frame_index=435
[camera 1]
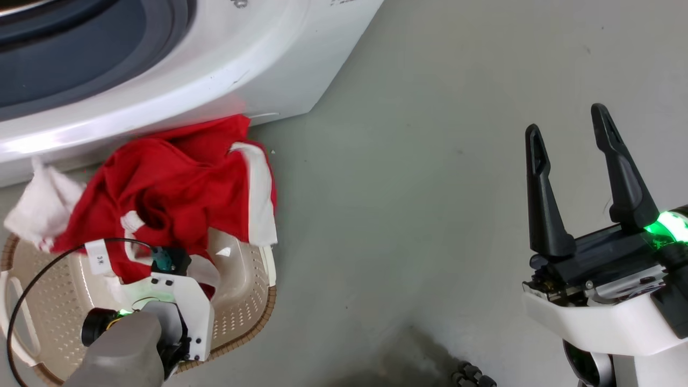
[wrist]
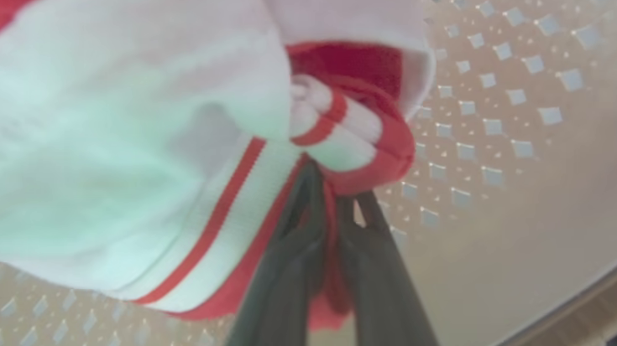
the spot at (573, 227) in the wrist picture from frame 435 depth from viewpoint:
129mm
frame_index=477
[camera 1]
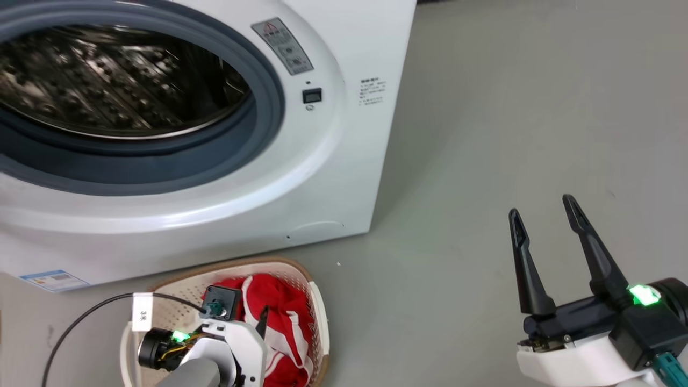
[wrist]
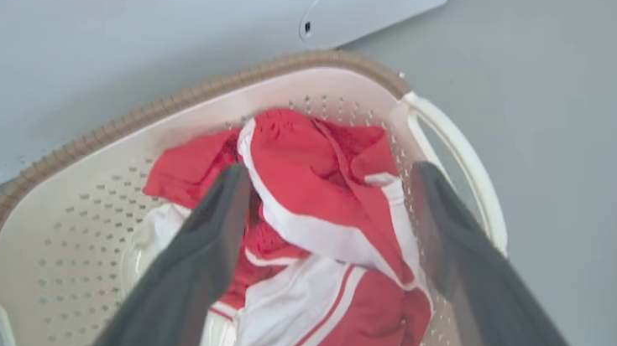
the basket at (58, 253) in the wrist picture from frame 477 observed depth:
293mm
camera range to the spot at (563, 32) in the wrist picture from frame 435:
145mm
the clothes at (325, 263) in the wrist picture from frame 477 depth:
301mm
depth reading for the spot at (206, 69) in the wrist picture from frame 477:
337mm
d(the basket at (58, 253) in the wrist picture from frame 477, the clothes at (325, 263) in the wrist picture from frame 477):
180mm
